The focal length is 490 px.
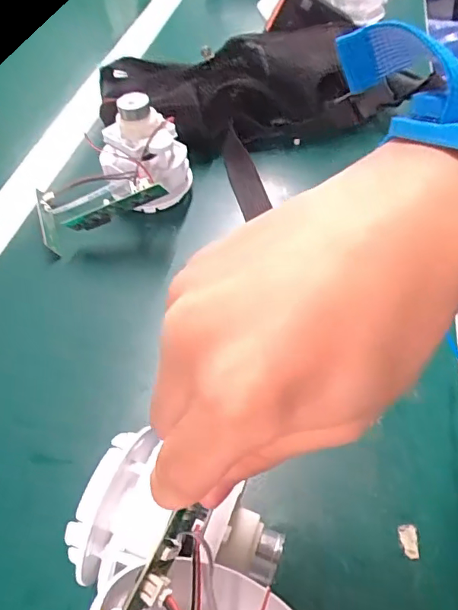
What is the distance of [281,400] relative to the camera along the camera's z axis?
11.8 cm

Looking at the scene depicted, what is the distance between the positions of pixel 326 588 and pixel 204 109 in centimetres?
38.1

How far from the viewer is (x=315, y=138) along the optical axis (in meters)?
0.467

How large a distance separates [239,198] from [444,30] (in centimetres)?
179.4

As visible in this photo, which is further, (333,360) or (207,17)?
(207,17)

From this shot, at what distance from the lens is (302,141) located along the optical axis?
469mm

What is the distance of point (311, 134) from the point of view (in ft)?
1.518

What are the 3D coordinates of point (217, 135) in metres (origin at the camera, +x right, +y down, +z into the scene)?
(-0.011, -0.153, 0.441)

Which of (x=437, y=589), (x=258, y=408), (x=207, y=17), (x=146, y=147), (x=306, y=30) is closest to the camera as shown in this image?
(x=258, y=408)

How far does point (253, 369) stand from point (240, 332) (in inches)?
0.41

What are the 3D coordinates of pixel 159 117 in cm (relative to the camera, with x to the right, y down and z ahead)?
(-5.4, -14.5, 37.8)

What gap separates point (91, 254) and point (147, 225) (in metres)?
0.050

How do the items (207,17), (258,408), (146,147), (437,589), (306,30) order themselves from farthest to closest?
(207,17)
(306,30)
(146,147)
(437,589)
(258,408)

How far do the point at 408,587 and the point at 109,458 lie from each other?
0.154 meters

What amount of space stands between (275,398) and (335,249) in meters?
0.042

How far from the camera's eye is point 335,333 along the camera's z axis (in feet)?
0.395

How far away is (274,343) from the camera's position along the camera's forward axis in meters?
0.118

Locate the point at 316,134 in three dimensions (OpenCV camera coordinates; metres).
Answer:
(0.083, -0.161, 0.463)

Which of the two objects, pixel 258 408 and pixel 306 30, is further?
pixel 306 30

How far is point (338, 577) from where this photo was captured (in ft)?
0.766

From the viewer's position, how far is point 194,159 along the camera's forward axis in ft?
1.432

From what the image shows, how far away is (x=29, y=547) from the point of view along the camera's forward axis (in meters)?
0.247

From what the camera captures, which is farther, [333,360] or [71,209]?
[71,209]
